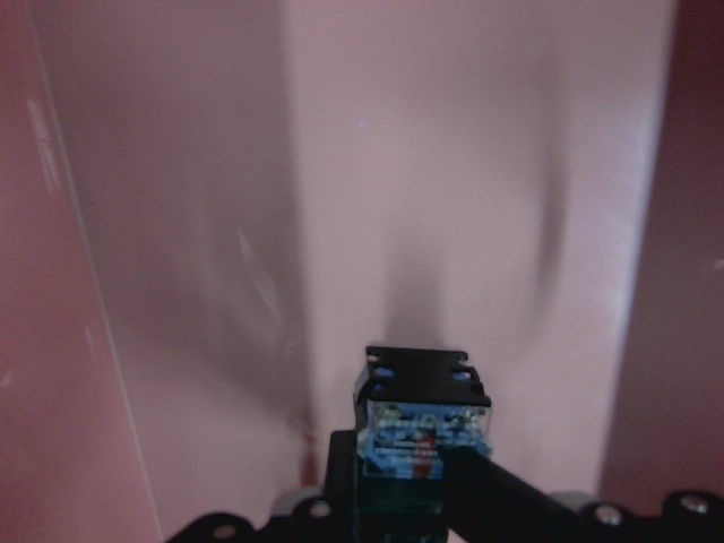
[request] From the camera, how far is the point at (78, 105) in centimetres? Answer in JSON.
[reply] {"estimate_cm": 13}
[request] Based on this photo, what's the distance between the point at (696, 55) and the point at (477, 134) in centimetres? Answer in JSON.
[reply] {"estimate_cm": 6}
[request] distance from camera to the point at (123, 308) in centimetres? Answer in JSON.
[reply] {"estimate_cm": 15}
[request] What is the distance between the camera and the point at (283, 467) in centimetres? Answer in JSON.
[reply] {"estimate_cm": 18}
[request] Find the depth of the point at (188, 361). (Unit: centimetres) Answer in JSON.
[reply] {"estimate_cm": 16}
